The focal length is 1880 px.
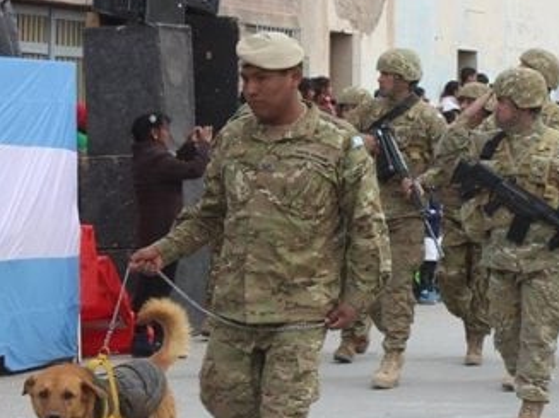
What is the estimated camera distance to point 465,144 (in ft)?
39.2

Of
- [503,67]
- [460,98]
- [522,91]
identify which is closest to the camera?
[522,91]

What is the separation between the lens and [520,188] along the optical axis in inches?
393

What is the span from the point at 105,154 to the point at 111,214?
448 millimetres

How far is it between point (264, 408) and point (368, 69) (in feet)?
58.8

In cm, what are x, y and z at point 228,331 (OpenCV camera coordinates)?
(-19, 45, 690)

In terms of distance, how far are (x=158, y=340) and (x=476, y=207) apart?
11.4 feet

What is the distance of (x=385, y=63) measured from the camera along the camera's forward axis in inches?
503

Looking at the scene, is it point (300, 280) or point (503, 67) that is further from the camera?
point (503, 67)

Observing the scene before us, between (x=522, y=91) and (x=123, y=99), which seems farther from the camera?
(x=123, y=99)

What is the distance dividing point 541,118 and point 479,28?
18.3 meters

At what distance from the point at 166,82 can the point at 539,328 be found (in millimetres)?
4856

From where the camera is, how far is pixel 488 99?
12215 mm

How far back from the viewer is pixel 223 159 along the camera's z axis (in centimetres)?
698

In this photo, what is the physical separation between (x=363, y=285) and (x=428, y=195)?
8088mm

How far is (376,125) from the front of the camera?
1286cm

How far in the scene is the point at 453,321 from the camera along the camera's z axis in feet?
51.7

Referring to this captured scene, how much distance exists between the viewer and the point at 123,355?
13.1 metres

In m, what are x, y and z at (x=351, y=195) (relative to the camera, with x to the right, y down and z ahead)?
(0.26, -0.05, 6.80)

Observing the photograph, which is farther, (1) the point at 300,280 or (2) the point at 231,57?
(2) the point at 231,57

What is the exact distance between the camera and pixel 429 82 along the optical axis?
26.7 meters

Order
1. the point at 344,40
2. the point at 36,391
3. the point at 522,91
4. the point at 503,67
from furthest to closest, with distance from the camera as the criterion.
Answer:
1. the point at 503,67
2. the point at 344,40
3. the point at 522,91
4. the point at 36,391

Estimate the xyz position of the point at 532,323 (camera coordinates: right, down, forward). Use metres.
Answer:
(1.33, 0.60, 9.79)
